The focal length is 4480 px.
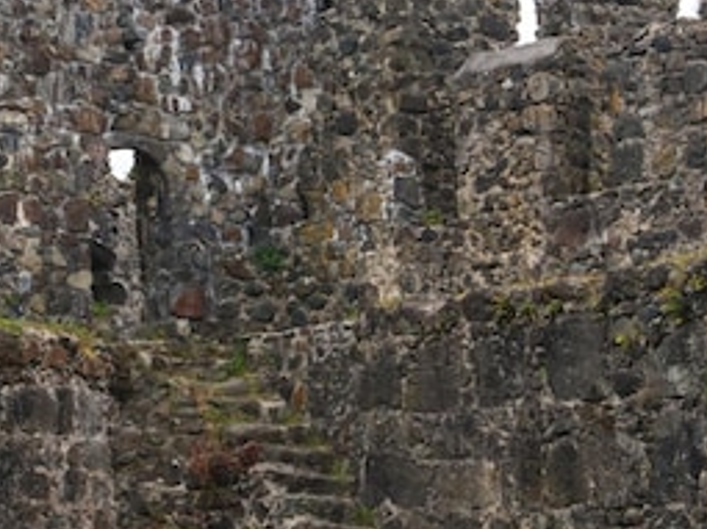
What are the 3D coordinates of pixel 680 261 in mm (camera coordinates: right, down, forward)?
(2271, -19, 31169)

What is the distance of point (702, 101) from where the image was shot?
3532cm

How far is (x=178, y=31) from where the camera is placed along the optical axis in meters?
37.9

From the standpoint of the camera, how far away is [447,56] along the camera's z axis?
37673 millimetres

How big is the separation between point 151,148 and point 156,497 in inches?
188

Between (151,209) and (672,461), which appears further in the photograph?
(151,209)

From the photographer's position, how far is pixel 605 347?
3163cm

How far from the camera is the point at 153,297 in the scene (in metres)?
37.5

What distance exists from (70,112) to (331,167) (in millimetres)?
2294

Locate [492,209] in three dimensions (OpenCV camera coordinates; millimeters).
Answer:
(1122, -449, 36333)

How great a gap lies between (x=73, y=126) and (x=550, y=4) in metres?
4.07

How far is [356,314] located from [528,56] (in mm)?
2740

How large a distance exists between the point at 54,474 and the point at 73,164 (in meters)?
4.47

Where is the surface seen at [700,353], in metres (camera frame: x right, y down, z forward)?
(2.39, 0.61, 30.90)

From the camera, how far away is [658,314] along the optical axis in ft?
102

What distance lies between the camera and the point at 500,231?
1428 inches

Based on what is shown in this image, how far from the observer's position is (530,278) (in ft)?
117

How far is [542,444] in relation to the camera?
32.1 m

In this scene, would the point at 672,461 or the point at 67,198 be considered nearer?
the point at 672,461

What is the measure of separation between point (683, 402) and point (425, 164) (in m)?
6.89

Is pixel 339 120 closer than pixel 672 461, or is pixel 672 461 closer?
pixel 672 461
